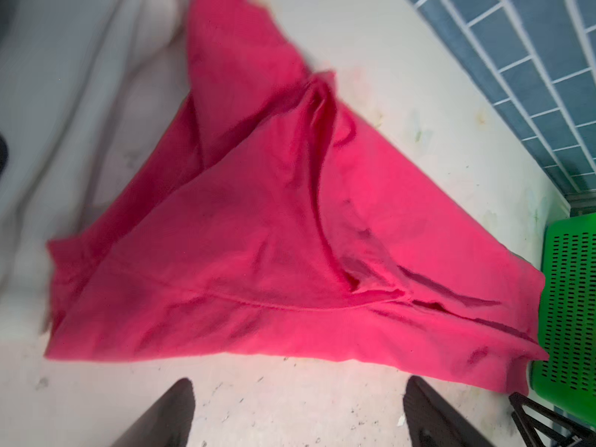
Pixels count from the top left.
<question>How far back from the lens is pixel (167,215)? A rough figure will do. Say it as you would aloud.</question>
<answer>one hundred thirty-three millimetres</answer>
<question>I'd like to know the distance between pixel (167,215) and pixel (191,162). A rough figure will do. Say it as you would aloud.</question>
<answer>thirty-three millimetres</answer>
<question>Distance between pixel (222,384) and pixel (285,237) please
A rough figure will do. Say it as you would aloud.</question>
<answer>ninety-nine millimetres</answer>
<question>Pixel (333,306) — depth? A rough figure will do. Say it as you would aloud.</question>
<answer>one hundred seventy-four millimetres</answer>
